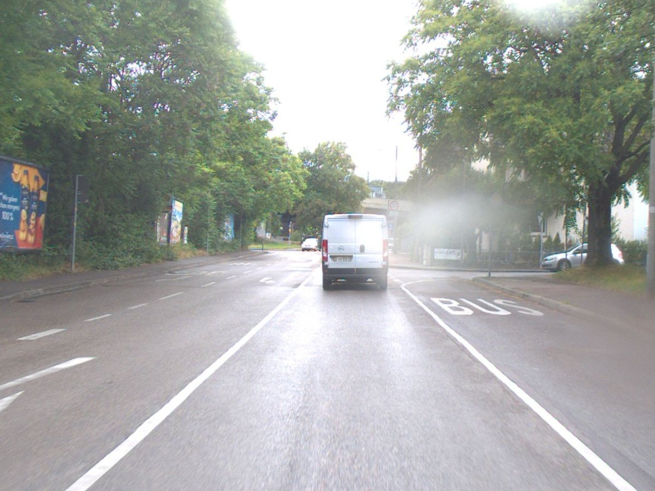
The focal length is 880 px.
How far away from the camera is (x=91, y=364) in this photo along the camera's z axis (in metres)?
11.1

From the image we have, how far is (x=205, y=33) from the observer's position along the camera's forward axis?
17407mm

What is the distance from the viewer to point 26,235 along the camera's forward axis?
96.1ft

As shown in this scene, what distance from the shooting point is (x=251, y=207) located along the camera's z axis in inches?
2921

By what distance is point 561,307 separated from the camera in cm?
1965

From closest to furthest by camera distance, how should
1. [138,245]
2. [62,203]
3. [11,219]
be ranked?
[11,219] → [62,203] → [138,245]

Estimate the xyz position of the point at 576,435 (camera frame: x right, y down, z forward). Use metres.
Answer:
(2.02, 1.47, 7.04)

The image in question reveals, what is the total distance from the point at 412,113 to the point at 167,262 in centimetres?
1657

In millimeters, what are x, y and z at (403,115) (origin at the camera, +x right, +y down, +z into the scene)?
(2994, -4855, 34443)

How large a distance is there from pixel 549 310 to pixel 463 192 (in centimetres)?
3025

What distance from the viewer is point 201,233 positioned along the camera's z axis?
6070 centimetres

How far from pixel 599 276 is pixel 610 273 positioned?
0.84 meters

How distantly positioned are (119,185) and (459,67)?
13.6 meters

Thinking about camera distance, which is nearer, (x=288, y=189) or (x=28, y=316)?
(x=28, y=316)

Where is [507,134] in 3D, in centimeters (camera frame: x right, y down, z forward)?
(634, -370, 3074)

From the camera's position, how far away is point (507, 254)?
48.7 meters

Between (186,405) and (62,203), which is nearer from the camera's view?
(186,405)

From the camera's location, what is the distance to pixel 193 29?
1731cm

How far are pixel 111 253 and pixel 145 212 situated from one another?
23.7 ft

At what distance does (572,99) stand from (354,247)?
8.57m

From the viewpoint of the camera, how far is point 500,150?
105ft

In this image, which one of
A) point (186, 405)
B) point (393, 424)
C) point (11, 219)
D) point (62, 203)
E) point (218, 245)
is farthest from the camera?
point (218, 245)

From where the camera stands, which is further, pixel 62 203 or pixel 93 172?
pixel 93 172
